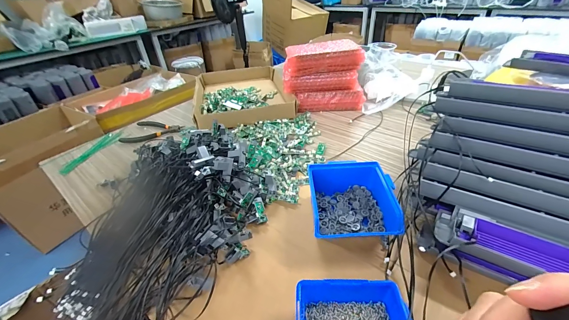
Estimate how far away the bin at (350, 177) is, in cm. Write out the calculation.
Edges: (311, 205), (400, 205)
Actual size ≈ 13.6 cm
Size in the image = 400 - 311 = 89 px
Focal length ≈ 260 px
Distance from the camera = focal length · actual size / size in the image = 260 · 13.6 / 89 = 39.7 cm
